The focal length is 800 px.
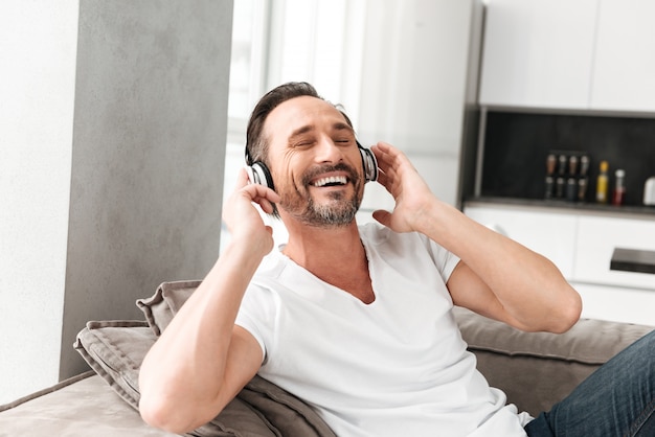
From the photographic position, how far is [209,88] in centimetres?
191

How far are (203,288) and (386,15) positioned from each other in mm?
2725

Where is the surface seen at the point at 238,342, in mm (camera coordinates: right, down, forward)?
(-148, 205, 1320)

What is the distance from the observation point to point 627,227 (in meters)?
4.00

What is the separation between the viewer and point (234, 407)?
1.35 meters

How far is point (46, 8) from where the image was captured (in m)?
1.44

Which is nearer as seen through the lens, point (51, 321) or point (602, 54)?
point (51, 321)

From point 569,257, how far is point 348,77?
1463 millimetres

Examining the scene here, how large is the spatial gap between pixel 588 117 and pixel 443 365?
3.44 m

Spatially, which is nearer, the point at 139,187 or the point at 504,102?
the point at 139,187

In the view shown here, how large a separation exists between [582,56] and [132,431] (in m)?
3.56

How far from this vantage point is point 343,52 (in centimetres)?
374

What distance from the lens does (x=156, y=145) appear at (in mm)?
1721

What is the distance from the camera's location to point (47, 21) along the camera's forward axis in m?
1.44

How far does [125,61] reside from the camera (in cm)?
158

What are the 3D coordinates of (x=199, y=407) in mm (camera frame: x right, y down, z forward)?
(-193, 284, 1204)

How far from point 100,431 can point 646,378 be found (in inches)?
36.4

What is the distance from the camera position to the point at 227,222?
4.74 feet

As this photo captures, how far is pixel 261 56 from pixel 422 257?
2118 mm

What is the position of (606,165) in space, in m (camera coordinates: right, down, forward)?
(1.56, -0.30, 4.48)

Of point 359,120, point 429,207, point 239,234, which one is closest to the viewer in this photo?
point 239,234

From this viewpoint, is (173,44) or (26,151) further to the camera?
(173,44)

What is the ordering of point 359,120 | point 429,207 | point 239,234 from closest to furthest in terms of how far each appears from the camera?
point 239,234, point 429,207, point 359,120
